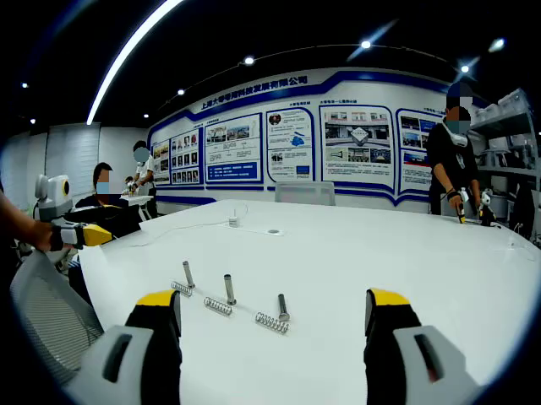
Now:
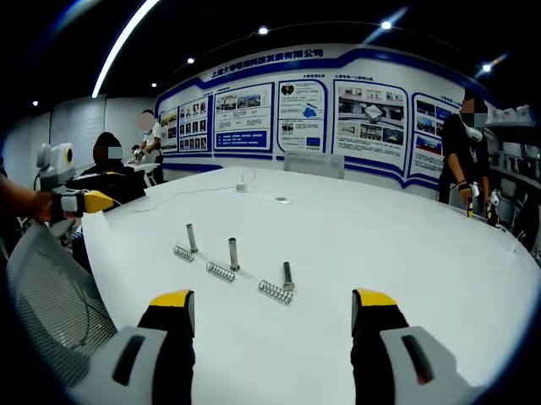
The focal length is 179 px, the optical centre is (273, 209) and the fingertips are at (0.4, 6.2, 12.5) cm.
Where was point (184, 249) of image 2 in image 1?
[182, 284]
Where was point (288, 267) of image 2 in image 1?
[283, 298]
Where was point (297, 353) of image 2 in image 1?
[296, 377]
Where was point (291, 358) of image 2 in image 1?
[290, 382]
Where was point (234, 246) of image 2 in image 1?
[230, 282]
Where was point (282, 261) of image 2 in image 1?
[277, 294]
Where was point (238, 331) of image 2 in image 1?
[238, 360]
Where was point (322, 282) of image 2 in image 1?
[317, 310]
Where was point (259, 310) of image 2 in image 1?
[256, 341]
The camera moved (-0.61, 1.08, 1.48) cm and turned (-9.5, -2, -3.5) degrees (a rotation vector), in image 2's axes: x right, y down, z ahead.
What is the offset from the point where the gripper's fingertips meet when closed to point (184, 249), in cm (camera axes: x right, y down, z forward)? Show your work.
Match in image 1: (182, 284)
Lens distortion: too large to triangulate
Depth by eye ≈ 29.9 cm
Right of the camera ≈ -16.6 cm
Down from the camera ≈ 7.5 cm
From the fingertips = (right, down, depth) - fingertips = (-16.6, 7.5, 29.9) - (0.4, 6.2, 12.5) = (-17.0, 1.3, 17.4) cm
Would the fingertips close on that exact spot? no
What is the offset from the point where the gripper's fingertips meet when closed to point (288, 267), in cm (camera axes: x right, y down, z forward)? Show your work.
Match in image 1: (283, 298)
Lens distortion: small
Without the rotation = (283, 298) rotated by (9.5, 2, 3.5) degrees = (284, 264)
Parallax in x = 284 - 288 = -4 px, too small to triangulate
Depth by eye ≈ 27.6 cm
Right of the camera ≈ 2.5 cm
Down from the camera ≈ 9.3 cm
From the fingertips = (right, down, depth) - fingertips = (2.5, 9.3, 27.6) - (0.4, 6.2, 12.5) = (2.1, 3.1, 15.1) cm
Would the fingertips close on that exact spot? no
